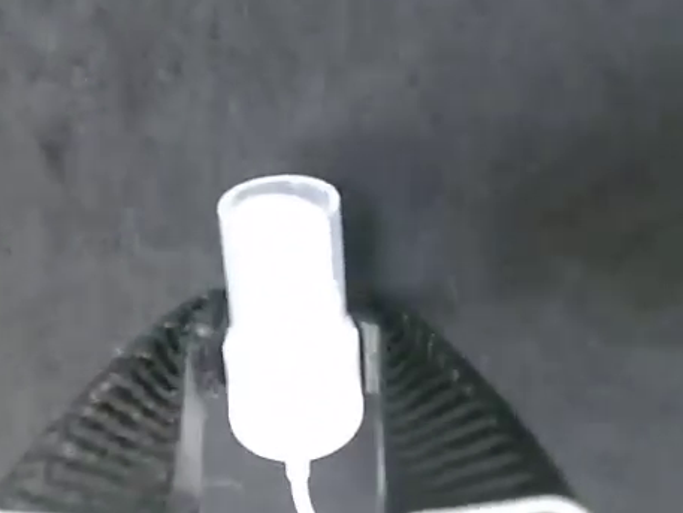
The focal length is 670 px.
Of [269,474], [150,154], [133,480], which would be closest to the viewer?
[133,480]

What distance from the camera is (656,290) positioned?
0.125 metres

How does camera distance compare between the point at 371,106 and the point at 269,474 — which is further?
the point at 269,474

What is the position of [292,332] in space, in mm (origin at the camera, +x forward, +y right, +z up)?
(112, -8, -13)

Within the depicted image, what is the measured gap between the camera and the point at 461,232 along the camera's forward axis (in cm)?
12.0

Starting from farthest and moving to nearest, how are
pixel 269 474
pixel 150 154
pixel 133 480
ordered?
pixel 269 474 → pixel 150 154 → pixel 133 480

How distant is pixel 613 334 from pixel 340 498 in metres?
0.078

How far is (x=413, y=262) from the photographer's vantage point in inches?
4.91

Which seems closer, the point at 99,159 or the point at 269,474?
the point at 99,159

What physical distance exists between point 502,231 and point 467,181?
12 millimetres

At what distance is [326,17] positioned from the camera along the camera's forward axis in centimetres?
9.8

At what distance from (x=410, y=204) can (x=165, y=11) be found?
0.050 metres

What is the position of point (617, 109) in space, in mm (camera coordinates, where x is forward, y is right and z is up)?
(104, 43, 23)

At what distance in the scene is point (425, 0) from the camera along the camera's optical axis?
0.314ft

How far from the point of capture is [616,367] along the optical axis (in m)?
0.137

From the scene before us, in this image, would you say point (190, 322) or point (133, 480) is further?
point (190, 322)

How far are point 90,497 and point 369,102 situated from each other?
0.068 meters

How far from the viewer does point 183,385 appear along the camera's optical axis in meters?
0.104

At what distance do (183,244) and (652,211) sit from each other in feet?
0.273

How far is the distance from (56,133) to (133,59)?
2.1 cm

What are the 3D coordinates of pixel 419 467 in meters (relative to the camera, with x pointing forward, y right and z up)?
(0.093, 0.011, -0.028)

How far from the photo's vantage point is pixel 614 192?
113 mm

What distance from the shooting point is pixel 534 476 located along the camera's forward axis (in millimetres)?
87
